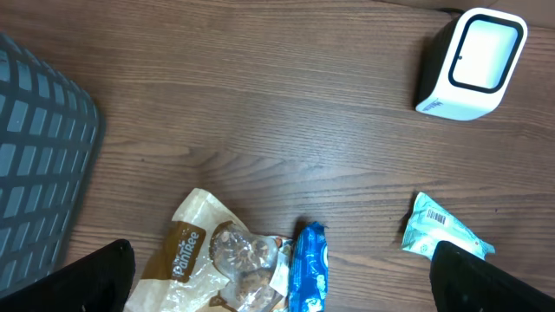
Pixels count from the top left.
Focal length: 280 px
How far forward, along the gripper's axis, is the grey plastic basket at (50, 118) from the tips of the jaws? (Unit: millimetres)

186 millimetres

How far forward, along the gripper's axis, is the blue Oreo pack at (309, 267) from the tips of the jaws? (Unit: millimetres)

183 millimetres

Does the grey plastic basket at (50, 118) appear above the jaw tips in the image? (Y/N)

Y

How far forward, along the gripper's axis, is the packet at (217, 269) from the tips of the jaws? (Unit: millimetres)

180 millimetres

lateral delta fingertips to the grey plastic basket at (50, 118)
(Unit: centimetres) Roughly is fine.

22 centimetres to the left

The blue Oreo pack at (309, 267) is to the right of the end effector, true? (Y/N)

Y

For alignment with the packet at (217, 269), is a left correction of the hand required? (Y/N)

Y

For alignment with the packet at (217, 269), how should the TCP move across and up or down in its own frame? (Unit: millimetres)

77 millimetres to the left; 208 millimetres down

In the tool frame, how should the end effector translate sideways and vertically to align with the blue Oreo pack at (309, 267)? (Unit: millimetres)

38 millimetres to the right; 206 millimetres down

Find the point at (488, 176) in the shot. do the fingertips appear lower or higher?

lower

